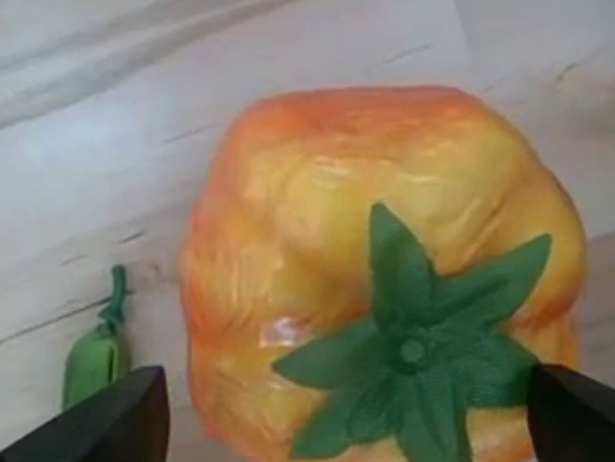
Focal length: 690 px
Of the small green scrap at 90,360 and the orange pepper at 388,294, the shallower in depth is the orange pepper.
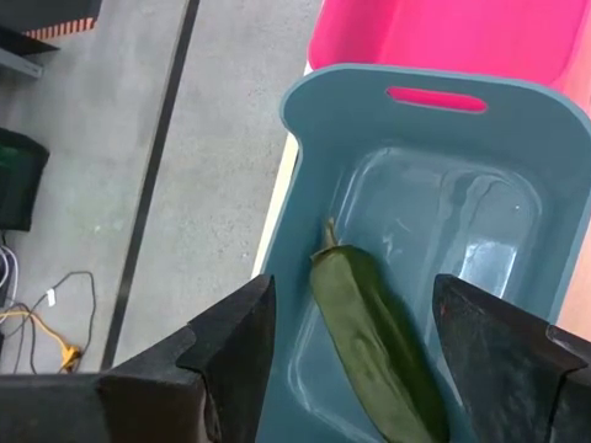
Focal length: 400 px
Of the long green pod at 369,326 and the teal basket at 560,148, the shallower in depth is the teal basket.
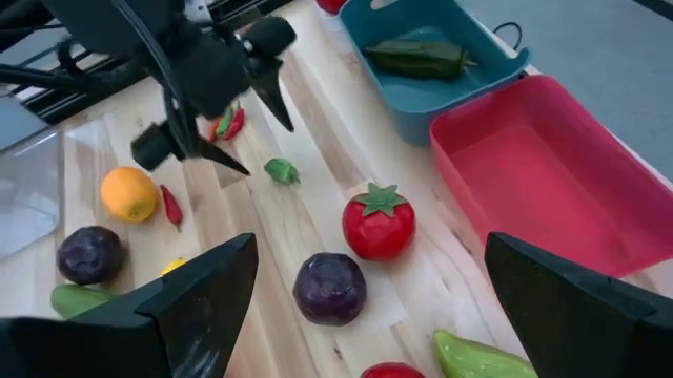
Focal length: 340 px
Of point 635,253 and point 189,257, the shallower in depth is point 635,253.
